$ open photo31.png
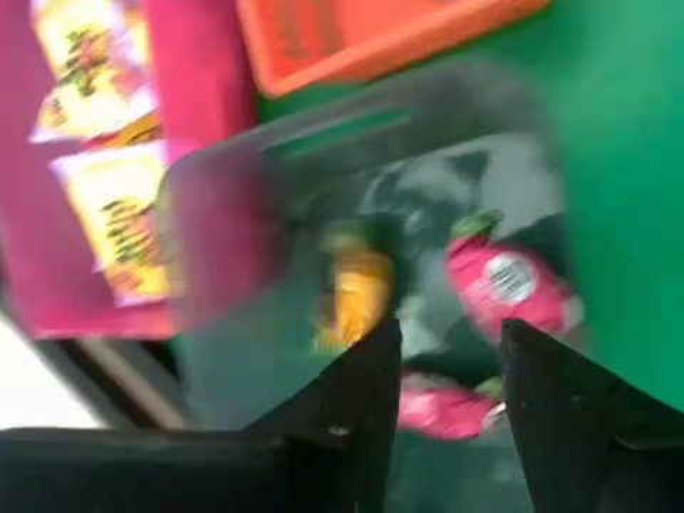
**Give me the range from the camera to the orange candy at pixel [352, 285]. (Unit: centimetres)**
20.9

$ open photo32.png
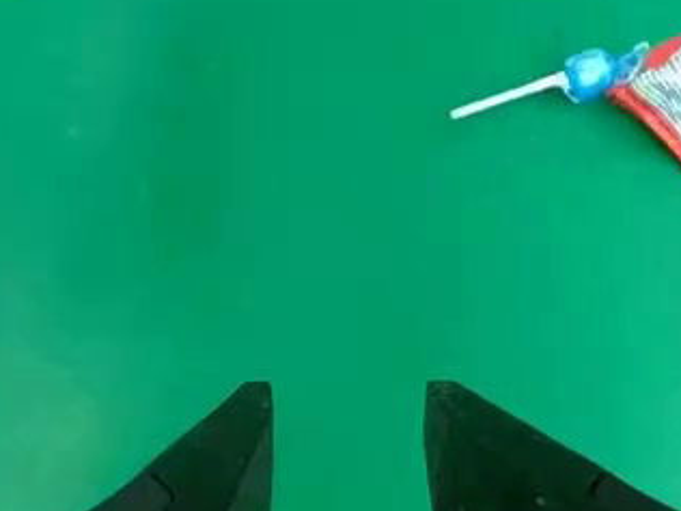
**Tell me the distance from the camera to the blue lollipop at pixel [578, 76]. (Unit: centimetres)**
31.2

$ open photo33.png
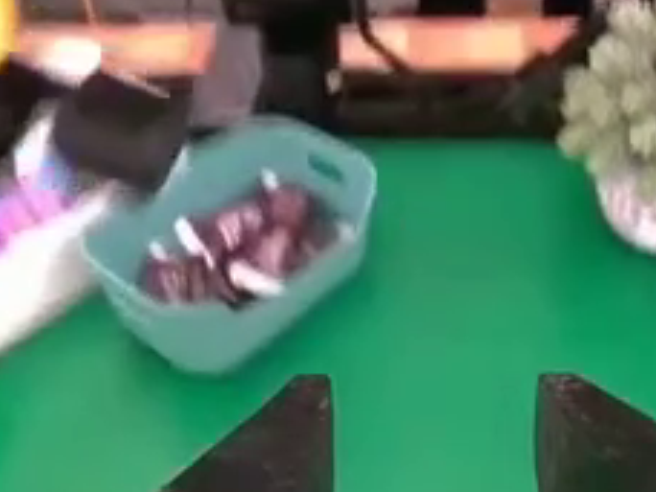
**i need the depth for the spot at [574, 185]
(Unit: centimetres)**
59.0

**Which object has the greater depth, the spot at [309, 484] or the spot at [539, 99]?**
spot at [539, 99]

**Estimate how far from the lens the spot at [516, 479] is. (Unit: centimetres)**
42.6

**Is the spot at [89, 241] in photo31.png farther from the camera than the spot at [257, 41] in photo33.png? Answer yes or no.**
no

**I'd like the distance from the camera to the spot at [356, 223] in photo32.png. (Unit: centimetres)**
28.4

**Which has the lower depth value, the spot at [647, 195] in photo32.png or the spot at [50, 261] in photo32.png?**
spot at [50, 261] in photo32.png

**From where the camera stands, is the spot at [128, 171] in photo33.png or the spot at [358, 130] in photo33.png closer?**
spot at [128, 171] in photo33.png

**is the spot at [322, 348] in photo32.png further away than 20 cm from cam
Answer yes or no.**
yes

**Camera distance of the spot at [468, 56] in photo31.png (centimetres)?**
19.0

